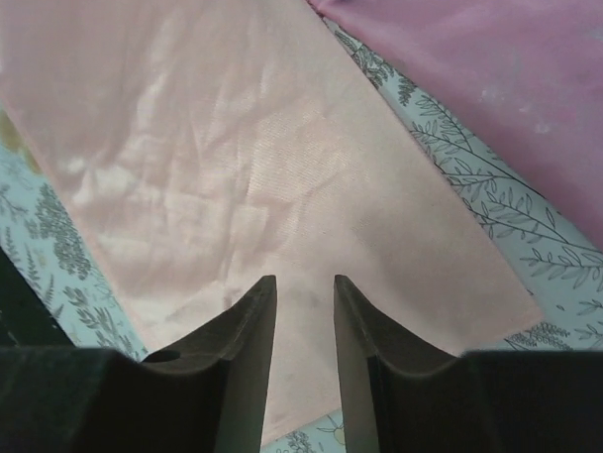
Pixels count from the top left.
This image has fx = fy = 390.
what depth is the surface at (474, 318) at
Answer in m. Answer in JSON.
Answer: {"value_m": 0.178}
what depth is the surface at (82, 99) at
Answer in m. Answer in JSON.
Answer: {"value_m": 0.284}
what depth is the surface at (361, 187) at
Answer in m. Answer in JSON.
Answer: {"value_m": 0.195}
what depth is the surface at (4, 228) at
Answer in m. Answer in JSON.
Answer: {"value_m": 0.366}
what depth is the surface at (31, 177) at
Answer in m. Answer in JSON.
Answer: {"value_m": 0.332}
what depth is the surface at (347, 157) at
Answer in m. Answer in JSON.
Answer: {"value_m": 0.196}
